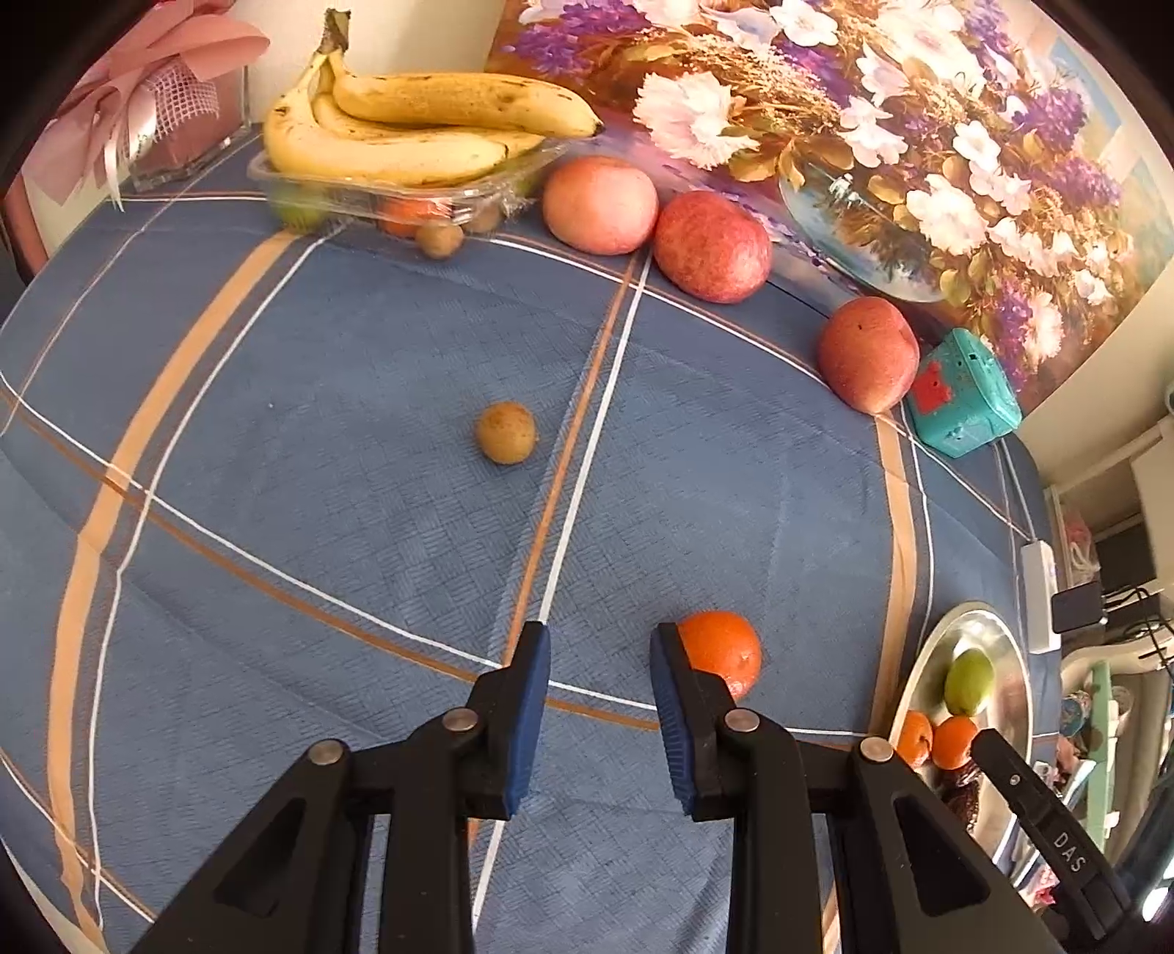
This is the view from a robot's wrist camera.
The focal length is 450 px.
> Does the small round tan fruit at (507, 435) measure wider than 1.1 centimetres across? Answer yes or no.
yes
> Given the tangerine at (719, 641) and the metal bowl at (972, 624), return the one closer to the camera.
the tangerine
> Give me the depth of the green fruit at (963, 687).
approx. 19.9 centimetres
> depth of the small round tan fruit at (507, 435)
approx. 17.3 centimetres
